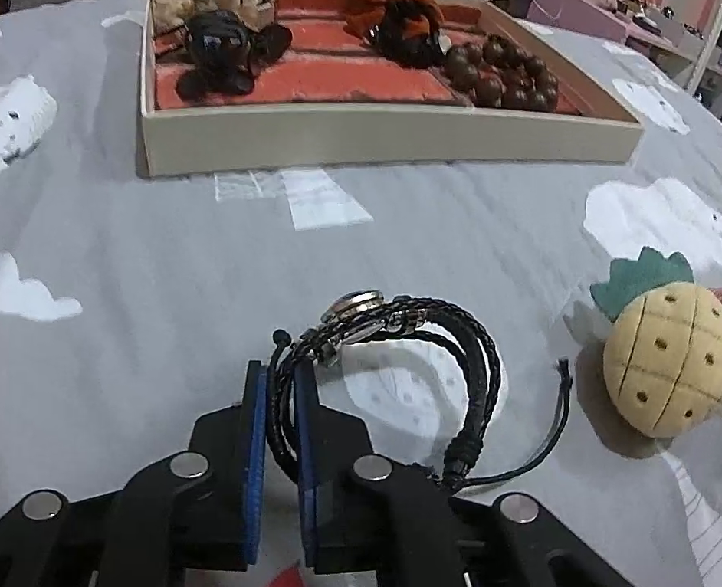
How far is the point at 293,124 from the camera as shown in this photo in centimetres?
20.2

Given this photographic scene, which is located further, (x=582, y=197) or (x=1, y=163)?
(x=582, y=197)

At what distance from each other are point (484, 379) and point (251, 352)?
0.253ft

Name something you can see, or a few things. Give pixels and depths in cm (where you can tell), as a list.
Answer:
- black braided bracelet (402, 352)
- orange-and-black scrunchie (393, 8): 32.5 cm
- black hair clip (226, 50): 23.4 cm
- brown bead bracelet (504, 77)
- cream tray (379, 137): 22.4 cm

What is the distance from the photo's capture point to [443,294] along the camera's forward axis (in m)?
0.192

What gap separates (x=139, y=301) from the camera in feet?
0.517

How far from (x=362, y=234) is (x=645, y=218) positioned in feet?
0.662

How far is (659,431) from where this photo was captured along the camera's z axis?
140mm

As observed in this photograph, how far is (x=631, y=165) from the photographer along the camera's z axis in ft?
1.023

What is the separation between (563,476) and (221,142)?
19.5cm

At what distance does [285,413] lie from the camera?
0.118 meters

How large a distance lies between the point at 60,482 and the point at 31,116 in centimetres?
21.1

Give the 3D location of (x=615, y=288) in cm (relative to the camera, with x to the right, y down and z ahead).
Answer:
(11.3, 0.0, 18.7)

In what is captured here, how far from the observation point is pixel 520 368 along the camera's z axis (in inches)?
6.95

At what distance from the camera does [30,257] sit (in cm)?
15.5

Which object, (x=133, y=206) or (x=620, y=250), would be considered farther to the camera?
(x=620, y=250)

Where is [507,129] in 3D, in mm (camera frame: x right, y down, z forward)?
(85, -89, 246)

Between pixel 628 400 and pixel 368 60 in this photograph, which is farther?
pixel 368 60
